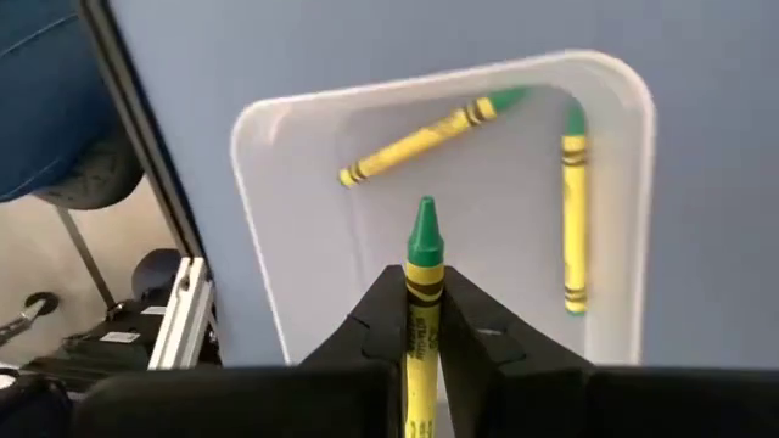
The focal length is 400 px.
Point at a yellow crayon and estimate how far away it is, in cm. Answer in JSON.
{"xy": [575, 139], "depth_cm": 14.9}
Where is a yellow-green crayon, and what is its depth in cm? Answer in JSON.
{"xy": [482, 110], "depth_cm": 15.8}
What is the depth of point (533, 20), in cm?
14.7
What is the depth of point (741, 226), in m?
0.15
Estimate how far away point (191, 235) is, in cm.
25.5
